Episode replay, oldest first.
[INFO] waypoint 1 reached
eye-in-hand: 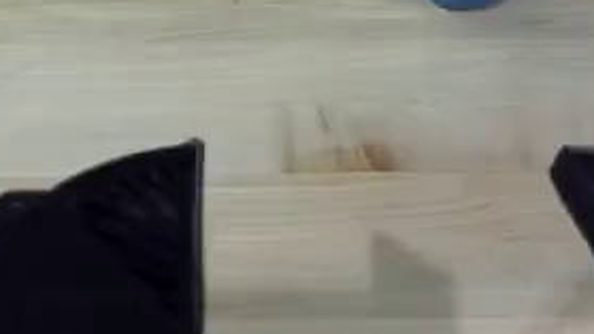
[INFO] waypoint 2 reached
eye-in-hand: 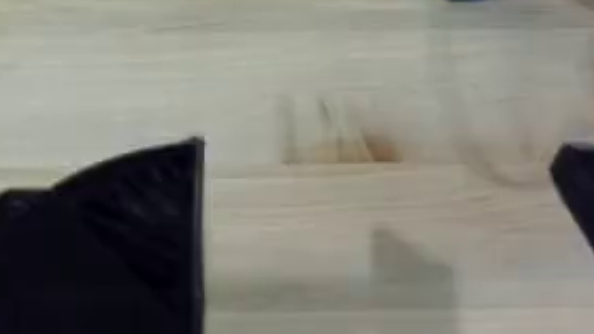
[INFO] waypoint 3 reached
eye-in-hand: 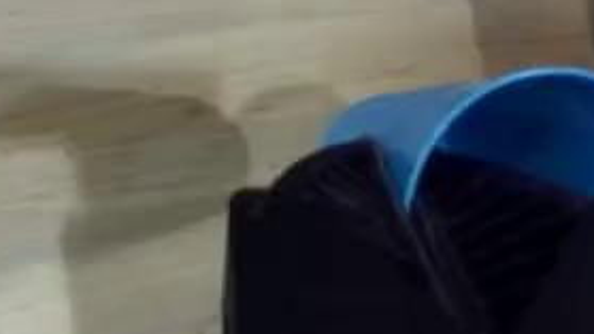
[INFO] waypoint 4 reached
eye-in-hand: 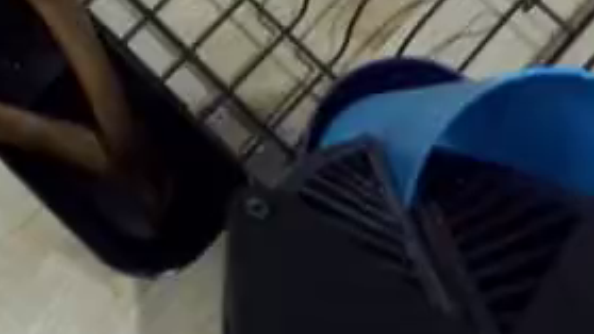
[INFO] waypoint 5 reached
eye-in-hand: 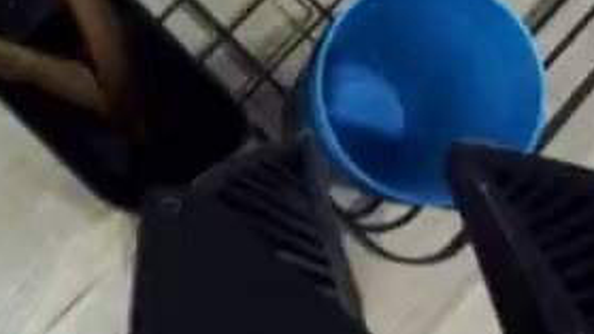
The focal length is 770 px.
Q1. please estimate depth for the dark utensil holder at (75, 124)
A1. ~27.9 centimetres

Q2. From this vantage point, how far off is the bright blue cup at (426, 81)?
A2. ~32.8 centimetres

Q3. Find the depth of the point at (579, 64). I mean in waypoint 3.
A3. ~43.8 centimetres

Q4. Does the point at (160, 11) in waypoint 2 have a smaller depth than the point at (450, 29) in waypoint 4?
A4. No

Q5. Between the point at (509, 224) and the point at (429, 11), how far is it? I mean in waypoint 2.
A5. ~15.0 centimetres

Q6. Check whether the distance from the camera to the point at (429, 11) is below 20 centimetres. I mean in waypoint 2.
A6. No

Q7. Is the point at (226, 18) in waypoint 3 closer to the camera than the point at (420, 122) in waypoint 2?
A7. Yes

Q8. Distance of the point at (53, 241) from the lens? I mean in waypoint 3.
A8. ~33.6 centimetres

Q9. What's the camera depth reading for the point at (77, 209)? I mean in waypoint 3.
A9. ~34.1 centimetres

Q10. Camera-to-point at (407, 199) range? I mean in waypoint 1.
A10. ~51.0 centimetres

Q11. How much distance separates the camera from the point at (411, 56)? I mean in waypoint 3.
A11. ~40.2 centimetres

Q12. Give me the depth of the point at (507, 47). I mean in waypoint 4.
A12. ~43.2 centimetres

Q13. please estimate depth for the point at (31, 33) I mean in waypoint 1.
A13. ~50.6 centimetres

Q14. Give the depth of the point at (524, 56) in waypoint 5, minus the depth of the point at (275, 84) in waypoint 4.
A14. -12.6 centimetres

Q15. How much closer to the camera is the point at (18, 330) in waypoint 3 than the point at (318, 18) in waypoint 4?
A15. 7.8 centimetres

